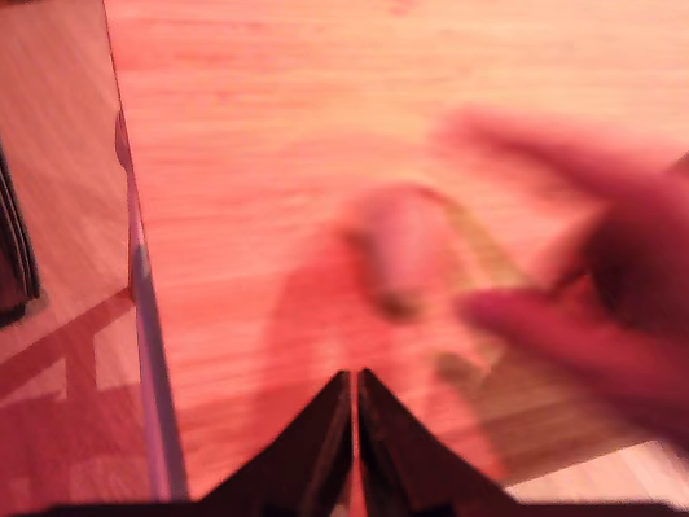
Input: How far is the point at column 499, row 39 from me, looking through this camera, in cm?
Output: ~32 centimetres
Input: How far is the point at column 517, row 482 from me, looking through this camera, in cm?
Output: ~21 centimetres
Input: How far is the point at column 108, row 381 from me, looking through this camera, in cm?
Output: ~85 centimetres
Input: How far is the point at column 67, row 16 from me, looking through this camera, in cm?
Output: ~113 centimetres
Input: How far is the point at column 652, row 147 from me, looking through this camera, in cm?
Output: ~32 centimetres
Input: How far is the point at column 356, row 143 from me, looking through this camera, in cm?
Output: ~26 centimetres
